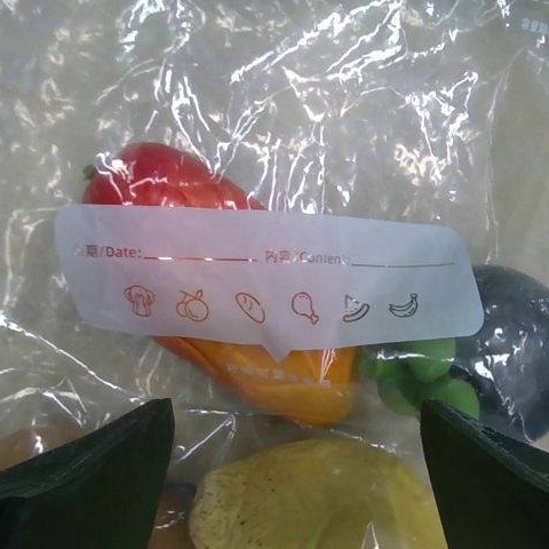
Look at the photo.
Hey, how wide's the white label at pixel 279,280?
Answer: My estimate is 3.9 cm.
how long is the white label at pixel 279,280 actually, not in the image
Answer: Looks like 12.1 cm.
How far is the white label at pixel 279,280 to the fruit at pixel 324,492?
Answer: approx 6.8 cm
